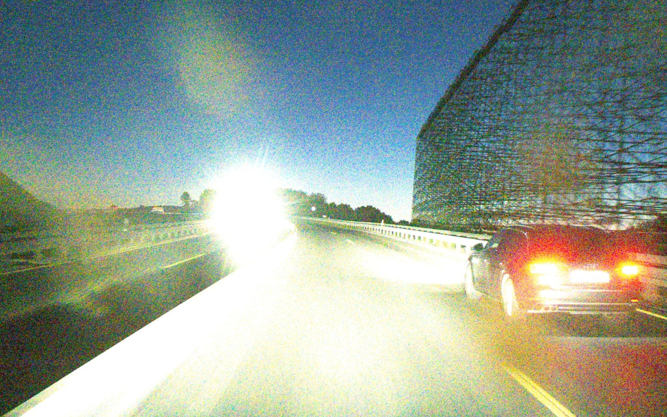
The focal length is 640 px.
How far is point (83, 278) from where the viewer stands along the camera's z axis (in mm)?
15258

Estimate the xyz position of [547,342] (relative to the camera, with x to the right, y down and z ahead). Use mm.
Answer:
(2671, 1600, 7990)

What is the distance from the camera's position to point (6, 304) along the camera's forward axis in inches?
436

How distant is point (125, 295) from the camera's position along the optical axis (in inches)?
482

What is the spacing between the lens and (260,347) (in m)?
7.52

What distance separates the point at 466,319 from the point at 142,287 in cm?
705

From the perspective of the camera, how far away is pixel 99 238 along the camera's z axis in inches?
961

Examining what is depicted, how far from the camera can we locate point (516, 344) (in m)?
7.87

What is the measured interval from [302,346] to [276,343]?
325 millimetres

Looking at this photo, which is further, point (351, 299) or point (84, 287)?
point (84, 287)

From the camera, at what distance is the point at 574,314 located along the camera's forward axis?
7978 millimetres

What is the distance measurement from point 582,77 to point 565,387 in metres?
33.2

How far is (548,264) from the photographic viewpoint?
8.15 m

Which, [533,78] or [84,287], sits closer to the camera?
[84,287]

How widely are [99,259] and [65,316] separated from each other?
1243cm

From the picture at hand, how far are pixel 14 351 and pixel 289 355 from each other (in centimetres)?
307

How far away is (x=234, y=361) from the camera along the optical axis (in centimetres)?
675

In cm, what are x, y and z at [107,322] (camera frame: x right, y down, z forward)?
(-318, 153, 916)

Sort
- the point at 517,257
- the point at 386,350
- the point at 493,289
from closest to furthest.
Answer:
the point at 386,350 → the point at 517,257 → the point at 493,289

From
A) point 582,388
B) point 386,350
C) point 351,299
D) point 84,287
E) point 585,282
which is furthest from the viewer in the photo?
point 84,287

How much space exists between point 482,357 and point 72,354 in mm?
4533

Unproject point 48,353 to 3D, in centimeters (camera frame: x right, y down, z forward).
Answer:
(-309, 150, 706)

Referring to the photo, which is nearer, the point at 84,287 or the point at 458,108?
the point at 84,287
